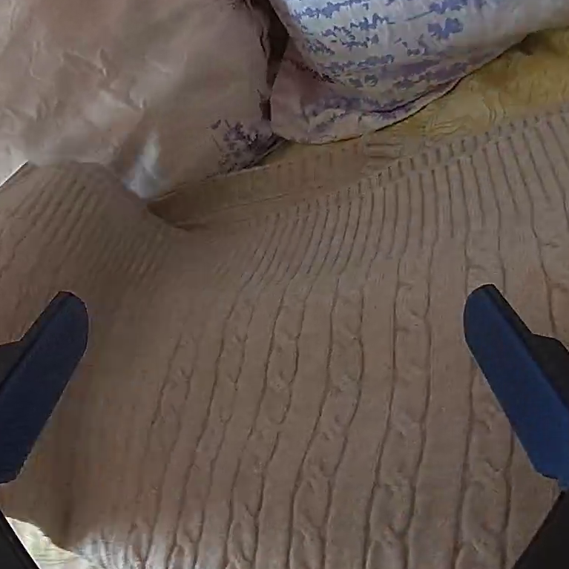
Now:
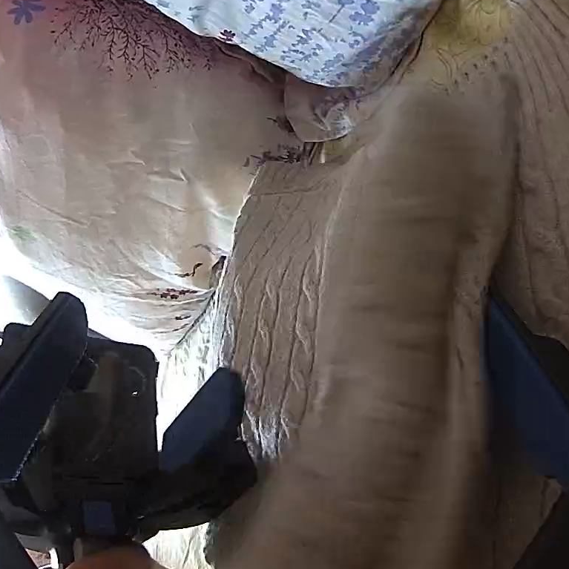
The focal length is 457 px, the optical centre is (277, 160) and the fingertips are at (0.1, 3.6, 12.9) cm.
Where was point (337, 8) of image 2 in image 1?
[425, 11]
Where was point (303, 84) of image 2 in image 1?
[304, 75]
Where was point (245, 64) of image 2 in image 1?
[260, 26]
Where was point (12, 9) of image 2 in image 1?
out of view
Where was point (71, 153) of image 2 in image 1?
[33, 20]
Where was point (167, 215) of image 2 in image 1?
[94, 146]
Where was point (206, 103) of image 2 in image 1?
[213, 40]
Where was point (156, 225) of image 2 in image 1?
[72, 153]
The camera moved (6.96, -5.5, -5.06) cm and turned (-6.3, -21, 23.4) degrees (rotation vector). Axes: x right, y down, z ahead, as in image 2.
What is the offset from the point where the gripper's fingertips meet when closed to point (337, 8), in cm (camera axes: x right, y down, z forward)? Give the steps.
Match in image 1: (425, 11)
Lens distortion: large, but it mostly cancels out here
Without the rotation = (425, 11) rotated by (6.3, 21, -23.4) degrees = (546, -180)
Shift in x = 546 - 337 = 209 px
Pixels from centre = 546 - 277 = 269 px
Depth = (focal length * move right - pixels from centre * move ahead) / shift = (457 * 6.96 - 269 * (-5.06)) / 209 = (3180.72 - (-1361.14)) / 209 = 4541.86 / 209 = 21.7 cm
Right of the camera: about 3.0 cm
Down from the camera: about -7.5 cm
From the fingertips = (right, down, depth) - fingertips = (3.0, -7.5, 21.7) - (0.1, 3.6, 12.9) = (2.9, -11.1, 8.8) cm
Between the fingers? no
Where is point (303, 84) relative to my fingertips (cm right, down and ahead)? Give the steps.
Match in image 1: (304, 75)
Lens distortion: small
Without the rotation = (304, 75) rotated by (6.3, 21, -23.4) degrees = (429, -27)
Shift in x = 429 - 303 = 126 px
Pixels from centre = 429 - 277 = 152 px
Depth = (focal length * move right - pixels from centre * move ahead) / shift = (457 * 6.96 - 152 * (-5.06)) / 126 = (3180.72 - (-769.12)) / 126 = 3949.84 / 126 = 31.3 cm
Right of the camera = (x - centre x) * depth / focal length = (303 - 277) * 31.3 / 457 = 1.8 cm
Down from the camera = (y - centre y) * depth / focal length = (84 - 160) * 31.3 / 457 = -5.2 cm
From the fingertips = (right, down, depth) - fingertips = (1.8, -5.2, 31.3) - (0.1, 3.6, 12.9) = (1.7, -8.8, 18.4) cm
Between the fingers? no
